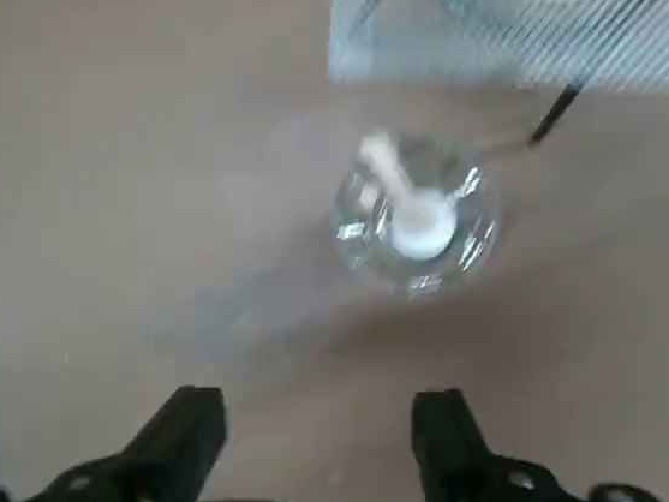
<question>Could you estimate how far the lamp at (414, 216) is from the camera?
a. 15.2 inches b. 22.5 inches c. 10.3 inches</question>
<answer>c</answer>
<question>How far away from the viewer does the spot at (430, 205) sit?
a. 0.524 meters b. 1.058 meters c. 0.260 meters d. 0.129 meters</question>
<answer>c</answer>
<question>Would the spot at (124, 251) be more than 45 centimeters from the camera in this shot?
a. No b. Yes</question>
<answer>a</answer>
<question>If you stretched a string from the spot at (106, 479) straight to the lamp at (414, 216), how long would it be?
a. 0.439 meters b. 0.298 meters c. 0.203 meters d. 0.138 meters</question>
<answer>c</answer>
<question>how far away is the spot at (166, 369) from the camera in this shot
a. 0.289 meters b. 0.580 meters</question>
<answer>a</answer>
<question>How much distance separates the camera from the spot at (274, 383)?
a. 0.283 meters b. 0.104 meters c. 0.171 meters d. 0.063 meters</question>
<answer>a</answer>
